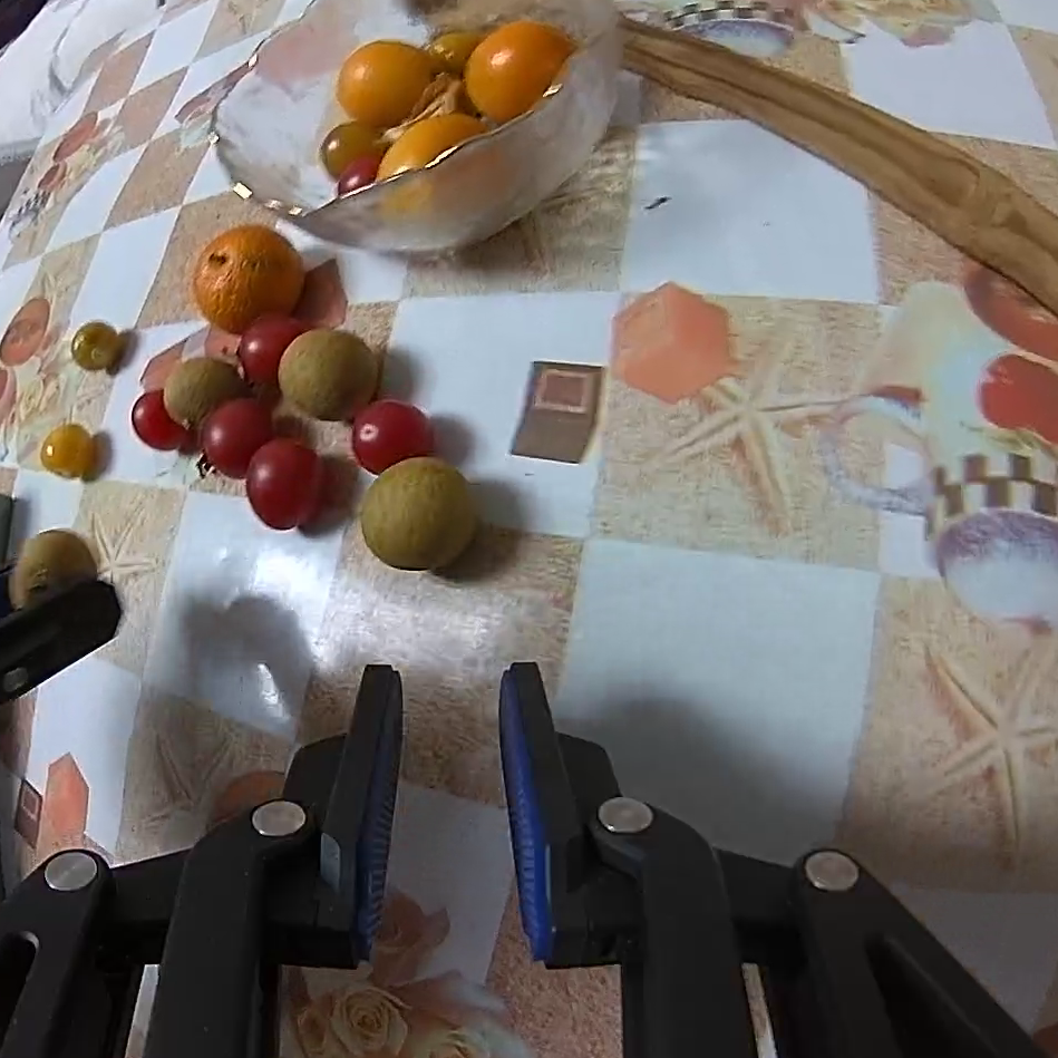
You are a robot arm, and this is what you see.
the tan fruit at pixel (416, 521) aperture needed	2.6 cm
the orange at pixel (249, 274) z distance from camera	19.1 cm
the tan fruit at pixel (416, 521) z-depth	14.8 cm
